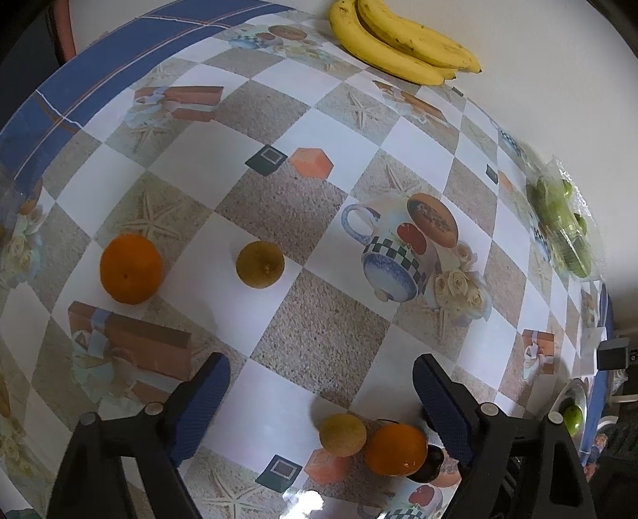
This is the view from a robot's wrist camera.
In the comparison between the yellow-brown fruit at x=343, y=433 and the point at x=205, y=250, the closer to the camera is the yellow-brown fruit at x=343, y=433.
Looking through the camera, the dark plum at x=428, y=467 is about 11.5 centimetres away.
When the point at x=182, y=166 and the point at x=507, y=342 are compared by camera distance, the farther is the point at x=507, y=342.
Along the camera's viewing axis, the point at x=494, y=349 is 17.6 centimetres out.
Of the point at x=343, y=396 and the point at x=434, y=120, the camera is farther from the point at x=434, y=120.
The range from the camera to the point at x=145, y=320 is 12.2 centimetres.
distance from the dark plum at x=428, y=467 to the point at x=145, y=320 is roughly 19.7 centimetres
The 3D distance between the yellow-brown fruit at x=343, y=433 and the point at x=343, y=396 comes to 2.7 centimetres.
